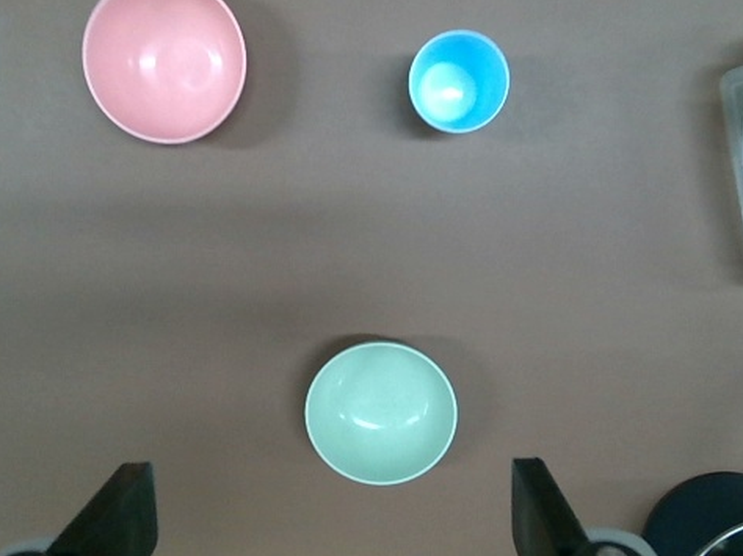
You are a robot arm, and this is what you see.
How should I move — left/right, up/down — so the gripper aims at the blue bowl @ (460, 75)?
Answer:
Right: 8.8 cm, up: 16.5 cm
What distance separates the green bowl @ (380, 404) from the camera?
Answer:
58.0 cm
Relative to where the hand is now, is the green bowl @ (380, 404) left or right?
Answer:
Right
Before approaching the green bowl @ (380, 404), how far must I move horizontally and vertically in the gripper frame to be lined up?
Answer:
Right: 1.9 cm, down: 13.9 cm
